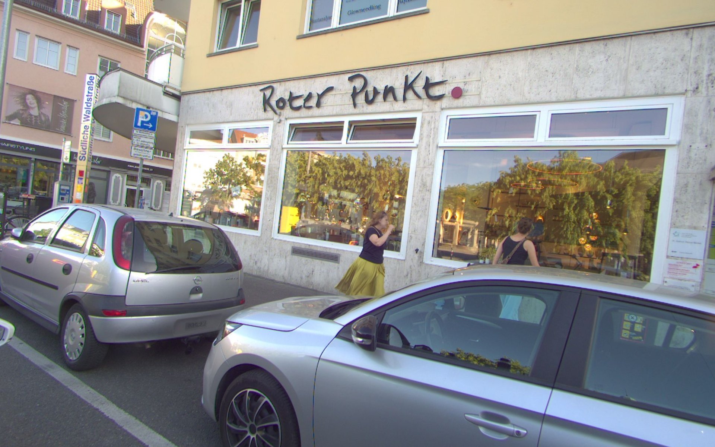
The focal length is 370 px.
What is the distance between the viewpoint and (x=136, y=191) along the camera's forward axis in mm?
28778

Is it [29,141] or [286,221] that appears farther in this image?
[29,141]

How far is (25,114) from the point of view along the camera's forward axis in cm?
2111

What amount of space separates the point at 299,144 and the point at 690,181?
21.5ft

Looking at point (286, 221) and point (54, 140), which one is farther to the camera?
point (54, 140)

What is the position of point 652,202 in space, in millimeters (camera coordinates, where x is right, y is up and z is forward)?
(5327, 543, 6676)

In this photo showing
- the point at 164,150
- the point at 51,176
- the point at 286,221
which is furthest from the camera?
the point at 51,176

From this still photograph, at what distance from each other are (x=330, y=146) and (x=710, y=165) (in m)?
5.84

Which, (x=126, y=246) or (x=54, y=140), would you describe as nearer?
(x=126, y=246)

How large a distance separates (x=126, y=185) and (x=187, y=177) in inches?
718

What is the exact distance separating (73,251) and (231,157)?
8.44 meters

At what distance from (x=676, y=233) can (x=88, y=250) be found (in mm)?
6689

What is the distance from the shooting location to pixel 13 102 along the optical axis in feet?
67.8

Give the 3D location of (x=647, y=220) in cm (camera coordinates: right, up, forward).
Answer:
(544, 23, 694)

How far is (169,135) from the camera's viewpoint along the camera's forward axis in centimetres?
1205

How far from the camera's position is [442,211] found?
263 inches

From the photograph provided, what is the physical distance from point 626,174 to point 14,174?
110 ft

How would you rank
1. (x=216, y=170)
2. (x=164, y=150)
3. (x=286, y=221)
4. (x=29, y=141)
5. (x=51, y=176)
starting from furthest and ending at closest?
(x=51, y=176) → (x=29, y=141) → (x=164, y=150) → (x=216, y=170) → (x=286, y=221)

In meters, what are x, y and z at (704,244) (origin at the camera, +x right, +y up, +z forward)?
(4.31, -0.13, 4.58)

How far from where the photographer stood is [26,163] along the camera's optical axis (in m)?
21.4

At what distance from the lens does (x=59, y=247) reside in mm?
3644

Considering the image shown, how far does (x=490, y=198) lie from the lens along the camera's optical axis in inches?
447

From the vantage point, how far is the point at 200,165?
10470 millimetres
